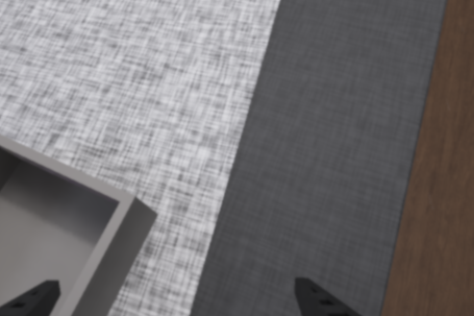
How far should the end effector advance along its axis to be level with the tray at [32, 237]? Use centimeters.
7.9 centimeters
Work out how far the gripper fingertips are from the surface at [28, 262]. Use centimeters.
12.2 centimeters
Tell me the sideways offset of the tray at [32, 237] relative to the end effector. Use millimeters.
Left: 92 millimeters
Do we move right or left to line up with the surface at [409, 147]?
Right
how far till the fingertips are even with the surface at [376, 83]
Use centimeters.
12.5 centimeters
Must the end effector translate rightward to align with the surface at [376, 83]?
Yes
